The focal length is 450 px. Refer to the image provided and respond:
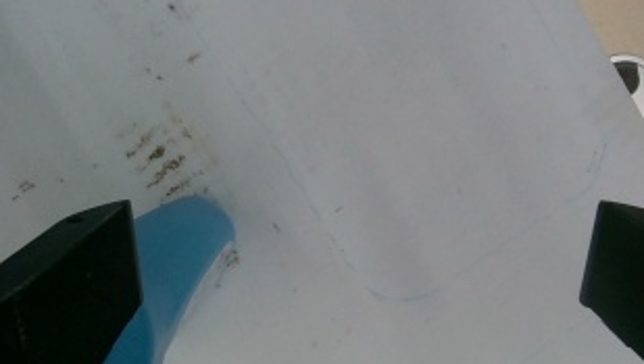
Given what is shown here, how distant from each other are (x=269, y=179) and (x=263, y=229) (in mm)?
31

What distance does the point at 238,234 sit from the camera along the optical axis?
0.903 ft

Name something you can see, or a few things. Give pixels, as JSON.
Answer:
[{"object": "bottle", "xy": [155, 315]}]

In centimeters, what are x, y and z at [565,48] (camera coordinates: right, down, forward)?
(14.9, -8.1, 27.7)

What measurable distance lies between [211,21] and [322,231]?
142 mm

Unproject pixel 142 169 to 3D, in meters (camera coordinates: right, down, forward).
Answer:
(-0.108, -0.007, 0.271)

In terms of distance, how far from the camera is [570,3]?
276 mm

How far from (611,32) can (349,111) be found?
178mm

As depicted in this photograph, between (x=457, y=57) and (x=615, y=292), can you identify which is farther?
(x=457, y=57)

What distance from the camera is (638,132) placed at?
11.08 inches

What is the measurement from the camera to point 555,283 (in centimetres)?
28.5

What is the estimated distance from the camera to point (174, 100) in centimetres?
27.0

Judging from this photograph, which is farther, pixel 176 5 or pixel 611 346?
pixel 611 346

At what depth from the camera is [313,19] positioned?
27.1 cm

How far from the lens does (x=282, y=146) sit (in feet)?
0.898

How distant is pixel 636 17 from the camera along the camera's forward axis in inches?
11.51

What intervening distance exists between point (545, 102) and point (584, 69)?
0.032 m
